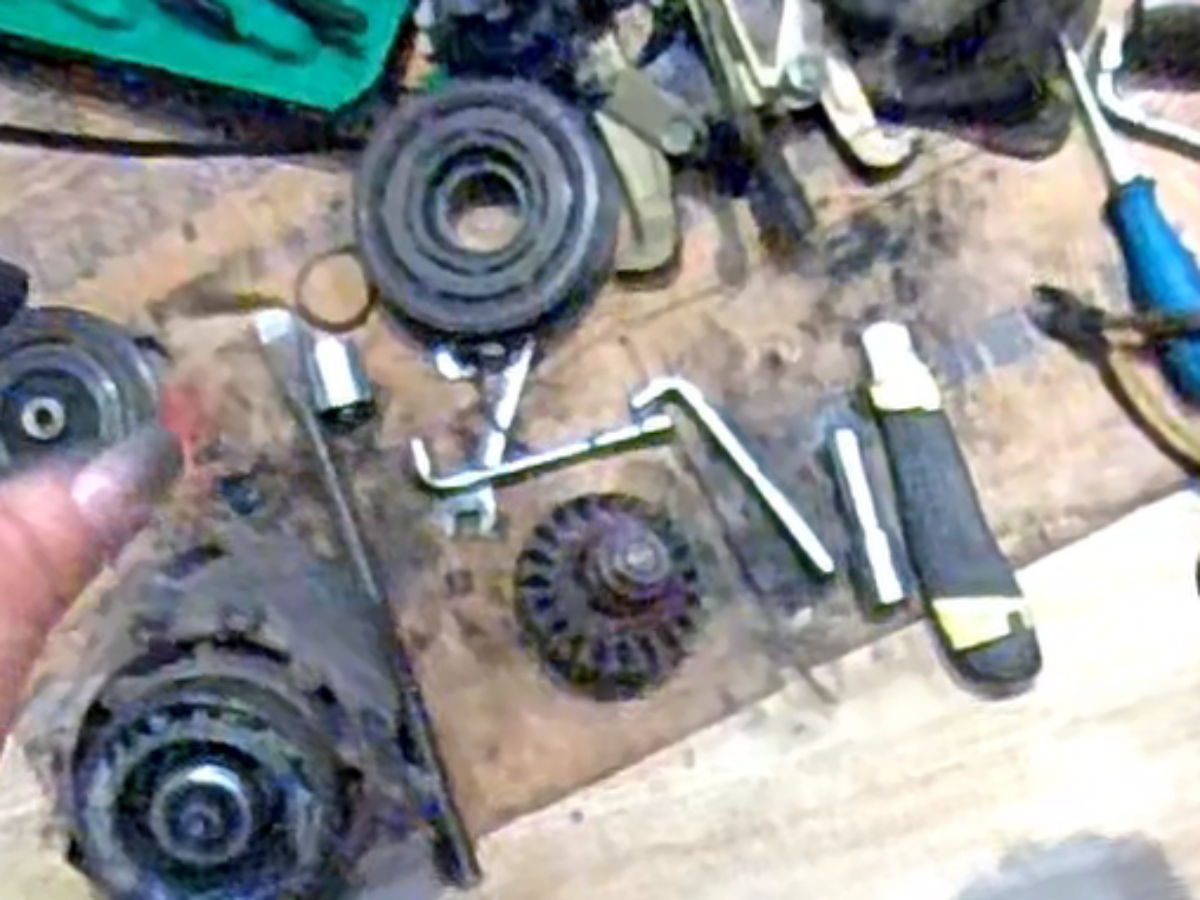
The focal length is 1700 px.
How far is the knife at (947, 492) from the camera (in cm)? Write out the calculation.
Edge pixels: (868, 325), (1007, 697)
Actual span across the view ≈ 17.0 cm
Span in the image = √((1007 - 868)² + (697 - 325)²) = 397 px
Distance = focal length · actual span / span in the image = 1700 · 17.0 / 397 = 72.8 cm
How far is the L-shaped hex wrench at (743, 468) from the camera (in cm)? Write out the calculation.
Edge pixels: (637, 390), (837, 572)
Actual span across the view ≈ 11.8 cm
Span in the image = √((837 - 637)² + (572 - 390)²) = 270 px
Distance = focal length · actual span / span in the image = 1700 · 11.8 / 270 = 74.3 cm
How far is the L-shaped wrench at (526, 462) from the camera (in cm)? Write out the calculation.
Edge pixels: (409, 465), (672, 438)
Actual span across the view ≈ 11.7 cm
Span in the image = √((672 - 409)² + (465 - 438)²) = 264 px
Distance = focal length · actual span / span in the image = 1700 · 11.7 / 264 = 75.3 cm
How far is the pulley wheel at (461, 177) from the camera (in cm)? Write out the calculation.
Edge pixels: (481, 79), (481, 347)
Actual span across the view ≈ 11.7 cm
Span in the image = 347 - 79 = 268 px
Distance = focal length · actual span / span in the image = 1700 · 11.7 / 268 = 74.2 cm
